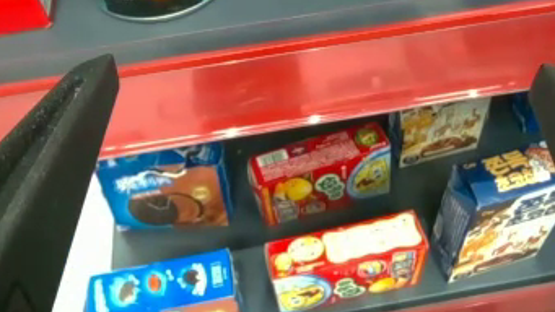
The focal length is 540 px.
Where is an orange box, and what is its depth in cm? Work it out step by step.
Position in the image: (340, 264)
Edge pixels: (272, 279), (427, 244)
Apparent size = sqrt((427 - 272)^2 + (279 - 244)^2) = 159 px
Actual size ≈ 14.4 cm
Distance = focal length * actual size / apparent size = 540 * 14.4 / 159 = 48.9 cm
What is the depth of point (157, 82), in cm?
21.5
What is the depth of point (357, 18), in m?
0.225
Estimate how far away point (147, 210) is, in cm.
54.7
